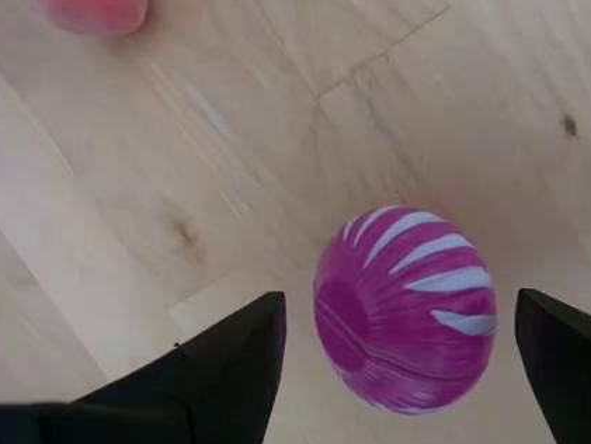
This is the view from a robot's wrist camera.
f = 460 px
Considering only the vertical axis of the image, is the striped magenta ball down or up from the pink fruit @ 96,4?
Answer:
down
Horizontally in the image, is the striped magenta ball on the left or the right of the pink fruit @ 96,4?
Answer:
right
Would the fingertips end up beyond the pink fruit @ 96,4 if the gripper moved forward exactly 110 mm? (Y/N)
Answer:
Y
